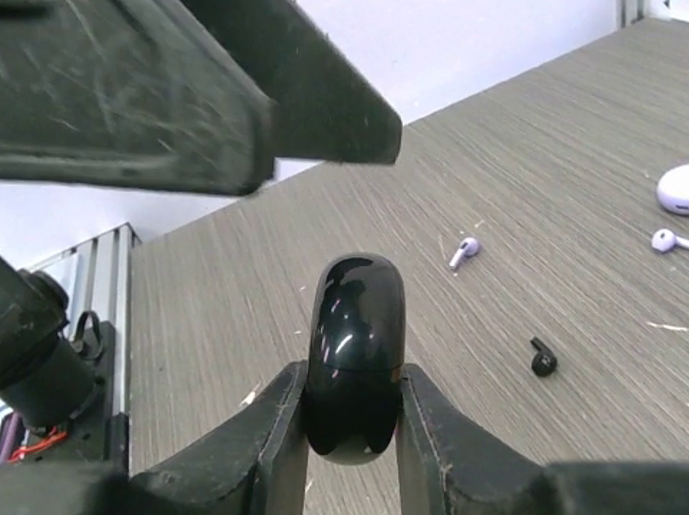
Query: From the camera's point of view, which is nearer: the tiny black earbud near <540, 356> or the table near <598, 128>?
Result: tiny black earbud
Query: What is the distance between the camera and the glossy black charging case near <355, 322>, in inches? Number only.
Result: 5
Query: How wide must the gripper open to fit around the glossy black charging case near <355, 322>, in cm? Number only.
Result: 2
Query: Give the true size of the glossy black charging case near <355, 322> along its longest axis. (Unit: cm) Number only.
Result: 5
